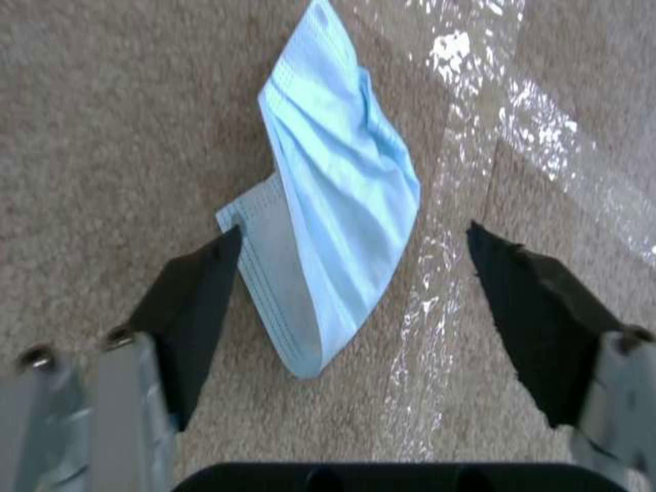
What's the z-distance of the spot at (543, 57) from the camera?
The spot at (543, 57) sits about 20.6 centimeters away.
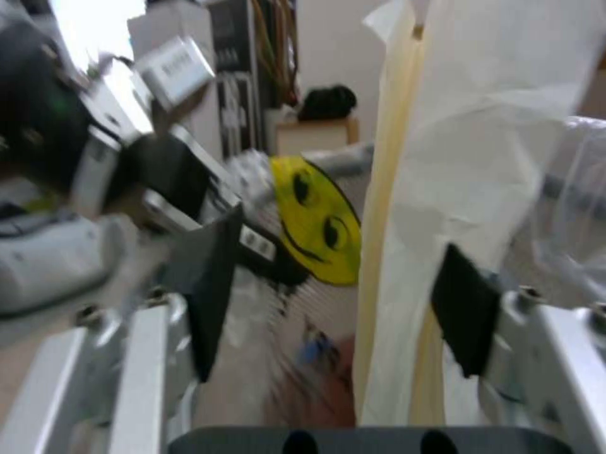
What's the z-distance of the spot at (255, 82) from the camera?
The spot at (255, 82) sits about 243.4 centimeters away.
